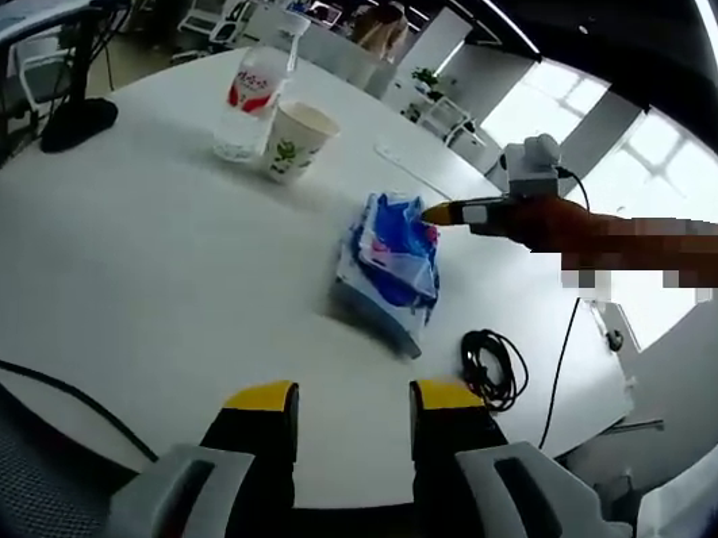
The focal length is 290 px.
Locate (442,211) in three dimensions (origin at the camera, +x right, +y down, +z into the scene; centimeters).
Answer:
(10.3, -7.0, 33.5)

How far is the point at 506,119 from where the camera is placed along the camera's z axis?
3.43 metres

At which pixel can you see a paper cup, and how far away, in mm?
[298,141], 262 mm

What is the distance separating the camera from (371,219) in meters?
0.32

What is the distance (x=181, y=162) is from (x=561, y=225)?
0.40m

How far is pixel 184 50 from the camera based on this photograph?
1860 mm

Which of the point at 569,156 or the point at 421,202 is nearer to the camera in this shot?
the point at 421,202

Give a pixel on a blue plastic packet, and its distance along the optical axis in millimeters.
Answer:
(390, 268), 284 millimeters

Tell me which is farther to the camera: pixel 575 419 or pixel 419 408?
pixel 575 419

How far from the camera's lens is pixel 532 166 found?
0.854ft

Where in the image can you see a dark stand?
(79, 123)

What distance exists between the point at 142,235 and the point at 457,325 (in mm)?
343

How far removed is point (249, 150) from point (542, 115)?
411.6 centimetres

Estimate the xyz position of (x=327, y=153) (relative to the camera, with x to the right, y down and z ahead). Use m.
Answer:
(-0.048, -0.180, 0.420)

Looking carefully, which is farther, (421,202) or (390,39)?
(390,39)

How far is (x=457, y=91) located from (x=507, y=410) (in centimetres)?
580.8

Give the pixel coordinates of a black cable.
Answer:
(495,367)

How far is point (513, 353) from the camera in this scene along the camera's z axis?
37.3cm

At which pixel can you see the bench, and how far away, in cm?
(116, 275), 14.4 cm

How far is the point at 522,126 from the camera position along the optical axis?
3130 mm

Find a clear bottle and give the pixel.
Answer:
(253, 102)

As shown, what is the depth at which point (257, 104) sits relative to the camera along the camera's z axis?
0.23 meters

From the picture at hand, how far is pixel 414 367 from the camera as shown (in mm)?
252
